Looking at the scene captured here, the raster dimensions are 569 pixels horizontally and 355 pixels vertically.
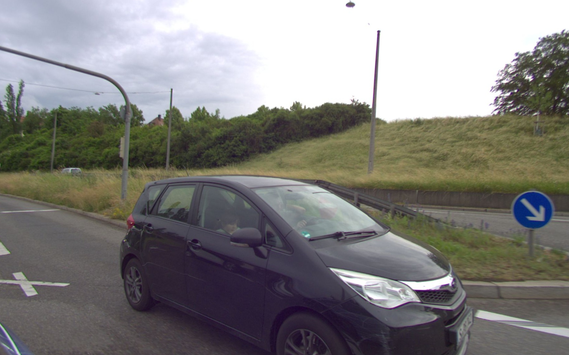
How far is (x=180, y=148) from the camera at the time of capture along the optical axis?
42198 mm

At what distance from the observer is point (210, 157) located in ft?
127

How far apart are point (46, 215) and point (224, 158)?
2474 cm

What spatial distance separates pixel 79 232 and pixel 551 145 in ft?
95.0

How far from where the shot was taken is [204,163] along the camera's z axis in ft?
127

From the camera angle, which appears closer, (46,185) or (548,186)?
(548,186)

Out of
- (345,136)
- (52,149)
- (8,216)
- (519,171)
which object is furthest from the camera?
(52,149)

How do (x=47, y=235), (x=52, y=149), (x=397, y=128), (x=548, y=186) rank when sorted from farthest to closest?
(x=52, y=149) → (x=397, y=128) → (x=548, y=186) → (x=47, y=235)

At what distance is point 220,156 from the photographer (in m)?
38.2

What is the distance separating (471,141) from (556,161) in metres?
7.20

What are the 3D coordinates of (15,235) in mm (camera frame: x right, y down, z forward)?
(-7926, 1661, 9316)

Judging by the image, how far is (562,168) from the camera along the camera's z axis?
20.6 meters

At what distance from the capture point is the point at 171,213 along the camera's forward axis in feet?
15.2

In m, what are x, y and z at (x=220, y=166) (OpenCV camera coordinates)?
(-7.62, -1.33, 38.54)

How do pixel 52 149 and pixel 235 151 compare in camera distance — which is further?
pixel 52 149

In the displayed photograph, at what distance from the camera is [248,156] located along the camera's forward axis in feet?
127

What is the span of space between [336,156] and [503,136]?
1313cm

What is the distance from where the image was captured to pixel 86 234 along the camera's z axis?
932 cm

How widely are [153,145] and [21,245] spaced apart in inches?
1636

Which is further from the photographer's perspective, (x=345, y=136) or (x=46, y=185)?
(x=345, y=136)

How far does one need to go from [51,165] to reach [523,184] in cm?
6540

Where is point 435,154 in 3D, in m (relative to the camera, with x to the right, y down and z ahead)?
(12.02, -1.82, 26.80)

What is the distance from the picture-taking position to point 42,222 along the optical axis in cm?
1179
